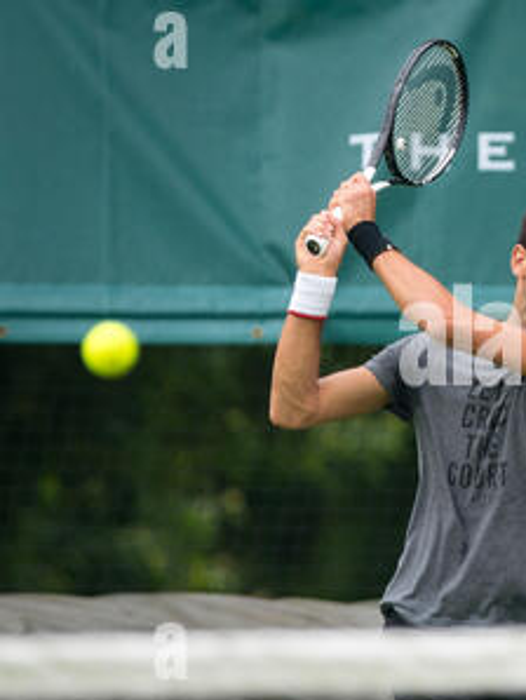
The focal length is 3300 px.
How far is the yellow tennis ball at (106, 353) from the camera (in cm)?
950.0
